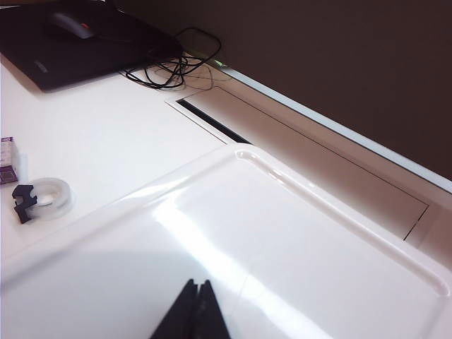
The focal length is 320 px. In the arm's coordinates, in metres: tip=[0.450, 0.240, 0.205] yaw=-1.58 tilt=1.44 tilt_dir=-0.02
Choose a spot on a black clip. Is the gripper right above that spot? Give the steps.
Black clip: at (25, 198)
Spot straight below the gripper: below the picture
Error right in the picture ~ -0.174 m
Error up in the picture ~ 0.171 m
Picture right, in the arm's axes = (cos(yaw), sin(yaw)) = (cos(-1.58), sin(-1.58)) = (-0.009, -1.000)
Picture up, in the arm's axes = (-sin(yaw), cos(yaw)) = (1.000, -0.009)
Move = error right * picture right + error up * picture up = -0.174 * (-0.009, -1.000) + 0.171 * (1.000, -0.009) = (0.173, 0.172) m
Goal = tip + move = (0.450, 0.240) + (0.173, 0.172) = (0.623, 0.412) m
Length of the move = sqrt(0.173**2 + 0.172**2) = 0.244 m
Lined up (within 0.02 m)? 0.244 >= 0.02, so no
